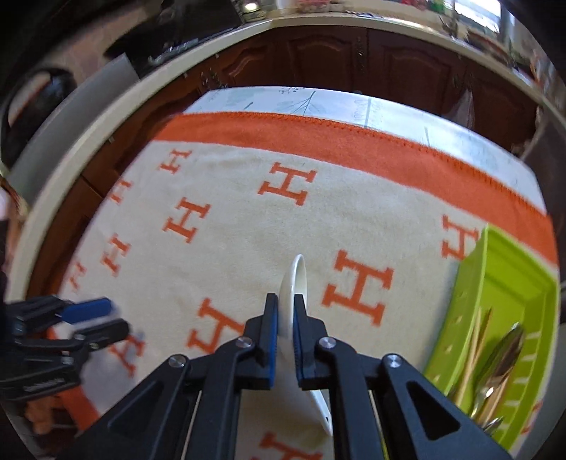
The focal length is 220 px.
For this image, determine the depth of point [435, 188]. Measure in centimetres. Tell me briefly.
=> The estimated depth of point [435, 188] from the camera is 17 cm.
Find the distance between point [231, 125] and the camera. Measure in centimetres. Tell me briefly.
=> The depth of point [231, 125] is 27 cm.
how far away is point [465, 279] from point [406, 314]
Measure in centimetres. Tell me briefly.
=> The estimated distance from point [465, 279] to point [406, 314] is 5 cm.
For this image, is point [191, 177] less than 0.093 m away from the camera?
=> no
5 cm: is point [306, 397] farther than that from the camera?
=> yes
